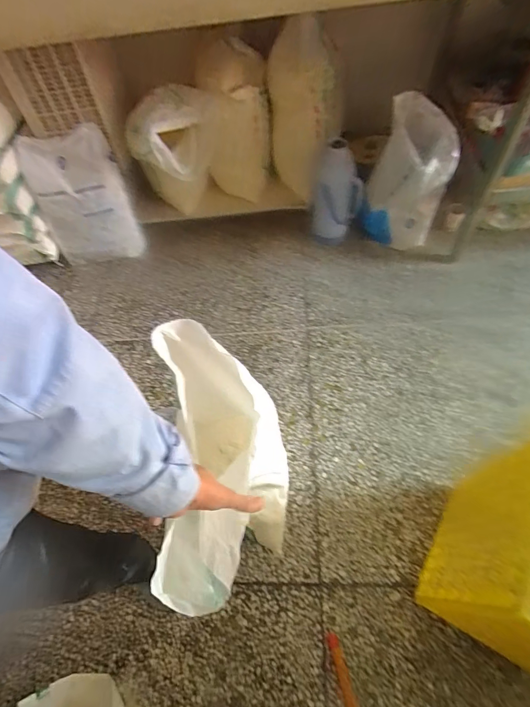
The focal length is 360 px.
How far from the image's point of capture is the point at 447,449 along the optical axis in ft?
3.758

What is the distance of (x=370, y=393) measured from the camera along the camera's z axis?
1.270 meters

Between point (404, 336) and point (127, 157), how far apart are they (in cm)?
131.0

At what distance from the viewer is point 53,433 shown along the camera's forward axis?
25.4 centimetres

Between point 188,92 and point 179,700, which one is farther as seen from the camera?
point 188,92

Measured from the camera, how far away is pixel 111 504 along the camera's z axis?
1.104 meters

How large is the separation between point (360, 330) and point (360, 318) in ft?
0.193

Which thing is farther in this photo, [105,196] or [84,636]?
[105,196]

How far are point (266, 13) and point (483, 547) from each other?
1.352 metres

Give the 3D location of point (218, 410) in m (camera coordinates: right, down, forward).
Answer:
(-0.135, 0.172, 1.023)

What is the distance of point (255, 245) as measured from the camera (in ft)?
5.591

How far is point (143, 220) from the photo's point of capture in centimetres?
175.0

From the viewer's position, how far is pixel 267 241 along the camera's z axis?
5.601 ft

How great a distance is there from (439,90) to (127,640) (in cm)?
202.3

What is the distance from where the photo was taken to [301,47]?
1406 millimetres

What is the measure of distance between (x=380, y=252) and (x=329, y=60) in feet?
2.215

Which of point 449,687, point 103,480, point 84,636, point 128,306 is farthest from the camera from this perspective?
point 128,306

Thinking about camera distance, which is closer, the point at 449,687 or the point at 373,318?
the point at 449,687

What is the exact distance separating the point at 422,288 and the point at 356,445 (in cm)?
73.3

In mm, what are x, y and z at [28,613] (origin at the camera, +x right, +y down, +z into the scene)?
(-671, 741, 914)

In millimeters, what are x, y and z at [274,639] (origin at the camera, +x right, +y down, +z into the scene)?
(26, 762, 884)

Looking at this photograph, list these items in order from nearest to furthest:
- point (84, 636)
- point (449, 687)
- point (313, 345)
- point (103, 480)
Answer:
1. point (103, 480)
2. point (449, 687)
3. point (84, 636)
4. point (313, 345)

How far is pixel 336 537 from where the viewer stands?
39.89 inches
